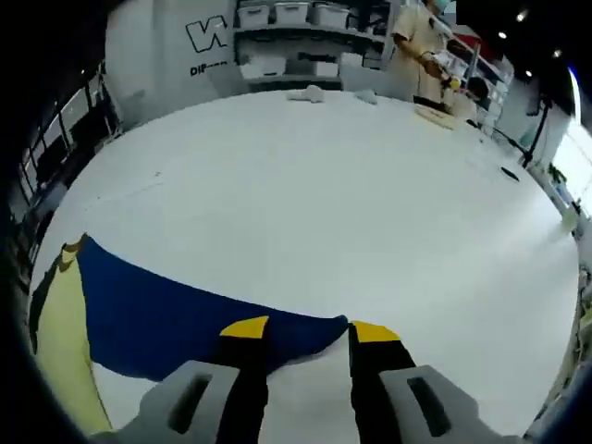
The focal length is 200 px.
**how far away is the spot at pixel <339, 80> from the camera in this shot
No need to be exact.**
~59 inches

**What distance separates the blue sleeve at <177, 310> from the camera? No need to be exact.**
~5 inches

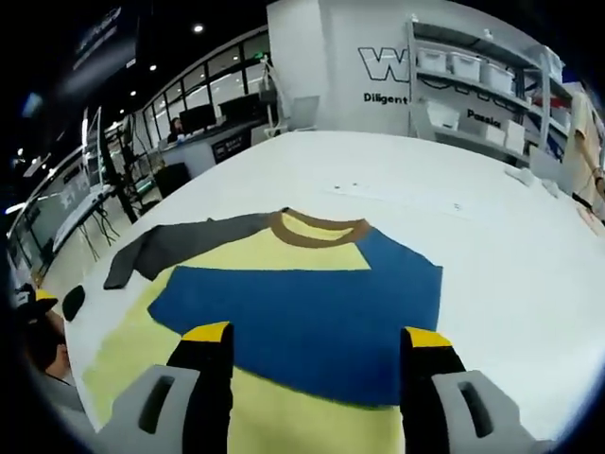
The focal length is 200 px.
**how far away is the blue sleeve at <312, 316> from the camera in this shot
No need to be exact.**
~7 inches

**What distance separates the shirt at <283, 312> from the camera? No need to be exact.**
~7 inches

